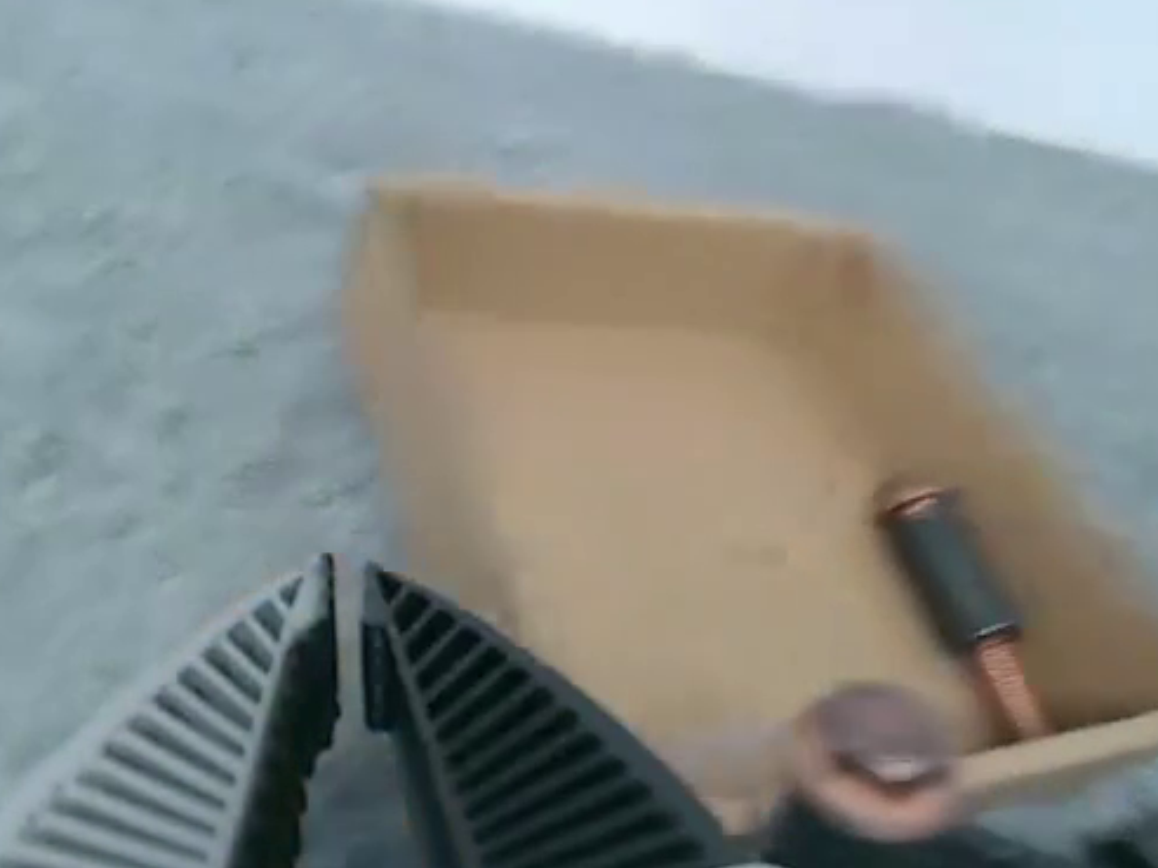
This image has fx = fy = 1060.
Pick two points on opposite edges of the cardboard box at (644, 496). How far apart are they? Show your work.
Actual size ≈ 16.9 cm
Edges: (384, 472), (1117, 542)
Apparent size = √((1117 - 384)² + (542 - 472)²) = 736 px
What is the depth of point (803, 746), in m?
0.13
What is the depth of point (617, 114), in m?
0.40
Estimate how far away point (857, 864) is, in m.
0.13
